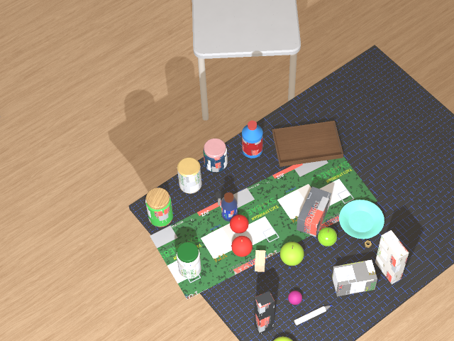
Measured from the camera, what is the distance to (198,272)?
2870 mm

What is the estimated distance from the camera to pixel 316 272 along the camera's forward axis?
288.0 cm

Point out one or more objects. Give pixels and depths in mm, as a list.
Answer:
- jar (189, 260): 2778 mm
- plate (361, 219): 2972 mm

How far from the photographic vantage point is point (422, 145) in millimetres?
3124

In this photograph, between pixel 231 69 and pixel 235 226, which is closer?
pixel 235 226

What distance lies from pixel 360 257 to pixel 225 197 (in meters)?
0.460

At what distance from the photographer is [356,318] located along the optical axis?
2.794 meters

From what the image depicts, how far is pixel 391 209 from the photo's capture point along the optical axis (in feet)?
9.825

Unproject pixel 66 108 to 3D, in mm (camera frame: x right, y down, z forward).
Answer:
(-728, -281, 4223)

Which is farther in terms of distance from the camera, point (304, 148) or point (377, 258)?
point (304, 148)

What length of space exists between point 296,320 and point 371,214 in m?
0.446

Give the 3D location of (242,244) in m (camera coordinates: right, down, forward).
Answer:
(0.049, 0.226, 2.871)

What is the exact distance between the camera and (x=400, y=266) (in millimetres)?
2769

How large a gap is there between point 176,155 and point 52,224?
61.1 centimetres

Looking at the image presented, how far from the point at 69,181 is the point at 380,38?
1605mm

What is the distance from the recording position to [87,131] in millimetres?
4152

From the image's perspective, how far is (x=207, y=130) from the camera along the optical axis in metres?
4.137
